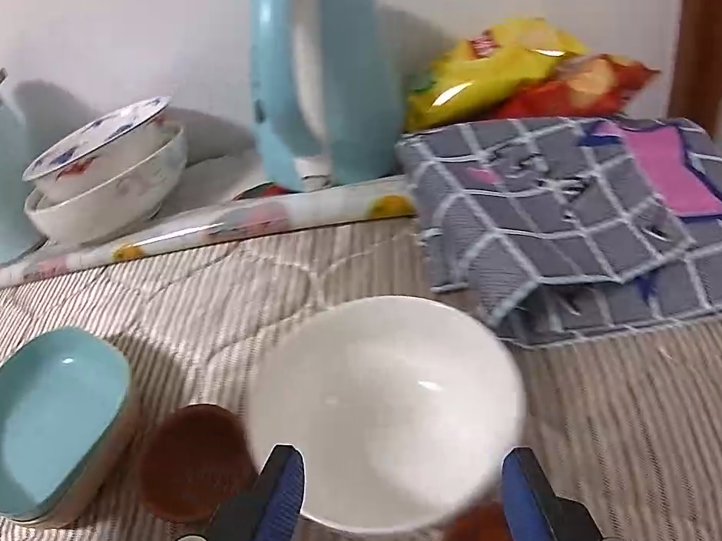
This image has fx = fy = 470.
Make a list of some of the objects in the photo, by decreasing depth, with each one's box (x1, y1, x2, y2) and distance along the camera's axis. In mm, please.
1. yellow snack bag: [406, 18, 587, 131], 377 mm
2. white bowl: [25, 125, 187, 245], 356 mm
3. white bowl: [22, 97, 174, 203], 336 mm
4. red snack bag: [490, 54, 659, 119], 317 mm
5. white bowl: [246, 296, 525, 536], 241 mm
6. brown bowl: [138, 404, 257, 523], 239 mm

